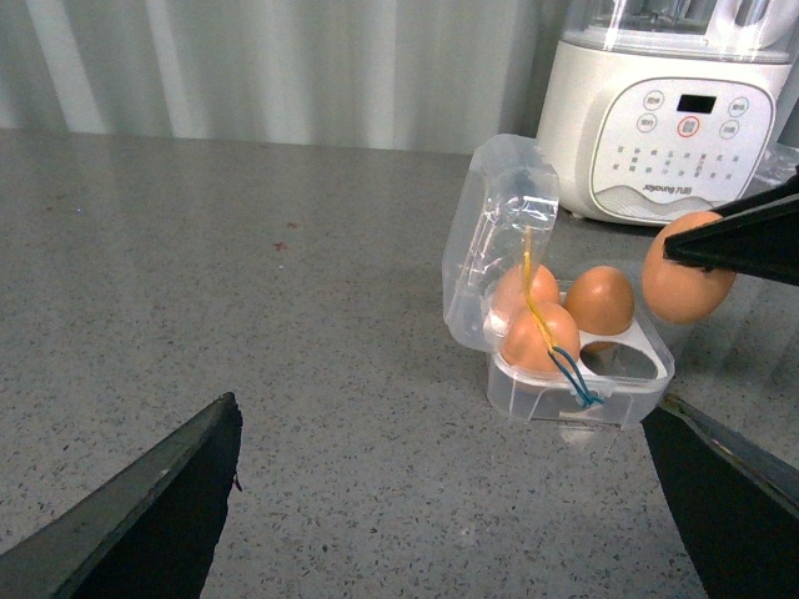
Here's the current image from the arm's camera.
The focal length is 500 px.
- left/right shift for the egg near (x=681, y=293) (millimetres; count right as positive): 134
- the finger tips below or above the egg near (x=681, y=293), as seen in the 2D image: below
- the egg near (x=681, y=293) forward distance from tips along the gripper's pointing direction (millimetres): 143
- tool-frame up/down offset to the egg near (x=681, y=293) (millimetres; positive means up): -50
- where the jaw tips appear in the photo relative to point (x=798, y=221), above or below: below
